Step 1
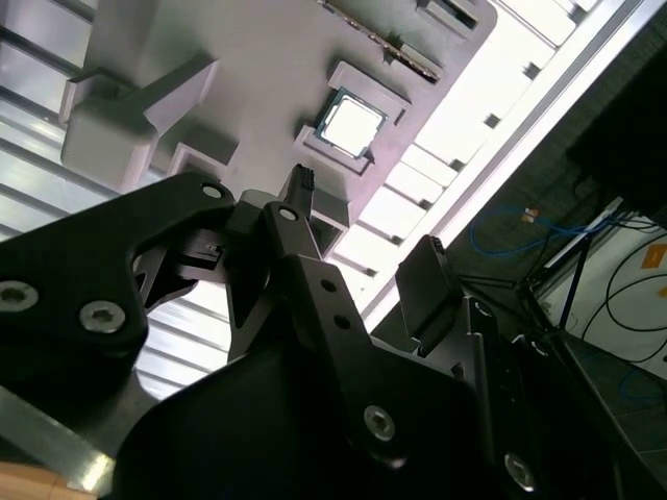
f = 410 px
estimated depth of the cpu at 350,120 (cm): 27.7
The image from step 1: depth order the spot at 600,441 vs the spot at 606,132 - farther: spot at 606,132
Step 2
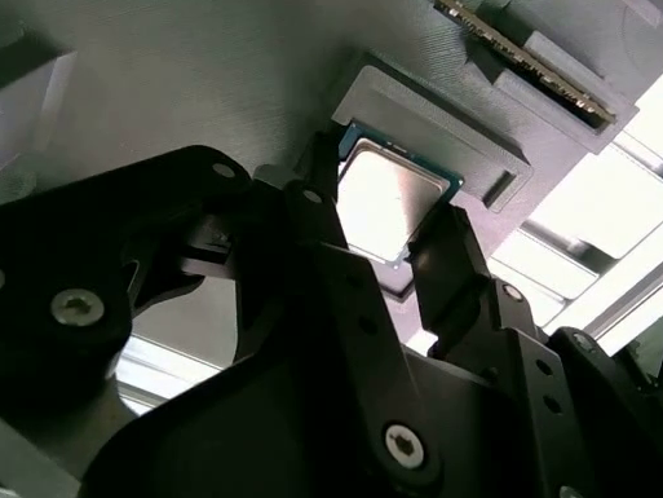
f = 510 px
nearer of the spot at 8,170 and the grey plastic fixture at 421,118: grey plastic fixture at 421,118
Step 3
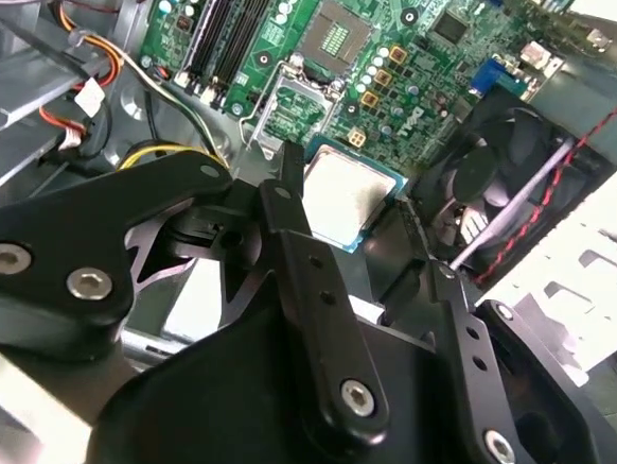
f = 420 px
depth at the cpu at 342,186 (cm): 14.7
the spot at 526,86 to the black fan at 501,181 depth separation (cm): 5.4
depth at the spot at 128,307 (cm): 6.6
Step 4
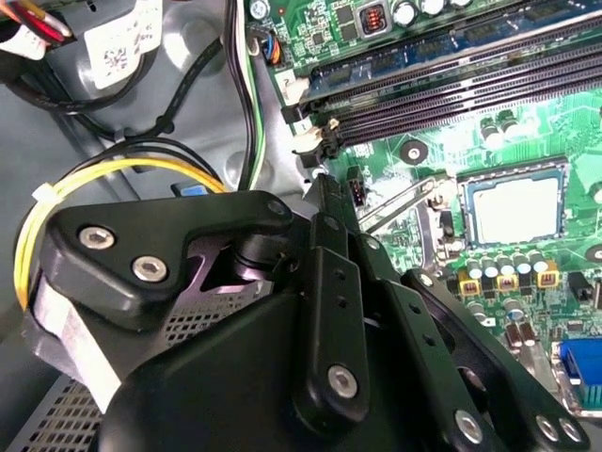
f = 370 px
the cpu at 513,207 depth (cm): 16.4
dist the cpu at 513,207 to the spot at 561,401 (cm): 13.4
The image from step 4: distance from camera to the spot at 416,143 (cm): 16.1
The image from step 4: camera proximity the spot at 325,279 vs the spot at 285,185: spot at 325,279
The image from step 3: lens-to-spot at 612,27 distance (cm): 23.7
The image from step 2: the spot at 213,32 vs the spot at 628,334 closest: spot at 213,32
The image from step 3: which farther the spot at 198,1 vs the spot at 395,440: spot at 198,1
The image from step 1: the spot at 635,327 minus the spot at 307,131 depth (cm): 112.4
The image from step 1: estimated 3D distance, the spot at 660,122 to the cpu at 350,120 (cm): 112.9
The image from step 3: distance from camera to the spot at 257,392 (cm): 6.5
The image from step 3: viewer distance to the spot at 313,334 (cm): 7.1
